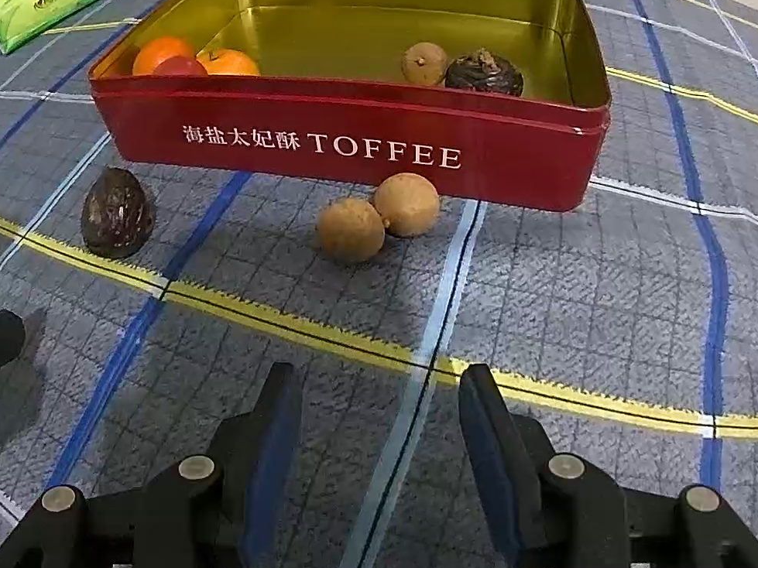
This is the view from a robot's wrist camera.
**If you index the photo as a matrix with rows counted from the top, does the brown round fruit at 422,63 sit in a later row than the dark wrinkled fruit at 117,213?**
no

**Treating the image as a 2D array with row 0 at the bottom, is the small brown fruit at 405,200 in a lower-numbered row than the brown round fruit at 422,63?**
yes

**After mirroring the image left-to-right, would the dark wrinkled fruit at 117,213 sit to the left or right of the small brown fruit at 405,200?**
right

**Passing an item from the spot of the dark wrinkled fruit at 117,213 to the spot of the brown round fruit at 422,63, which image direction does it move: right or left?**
right

